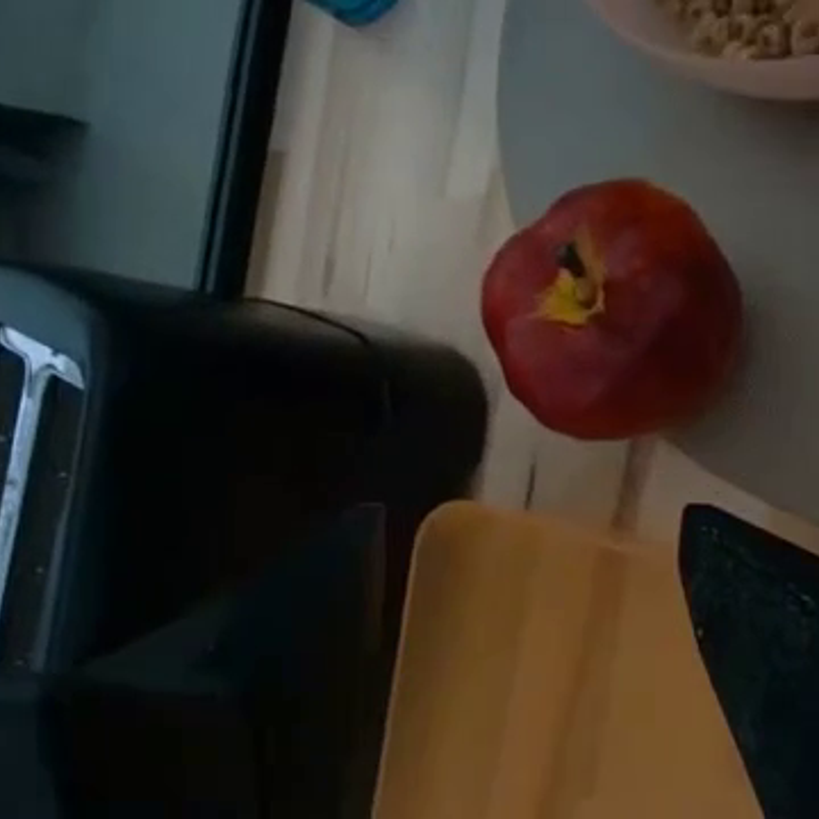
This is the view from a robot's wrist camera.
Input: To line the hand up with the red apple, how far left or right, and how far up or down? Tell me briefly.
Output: 25 mm right and 20 mm up.
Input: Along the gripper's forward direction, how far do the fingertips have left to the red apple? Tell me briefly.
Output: About 96 mm along the axis.
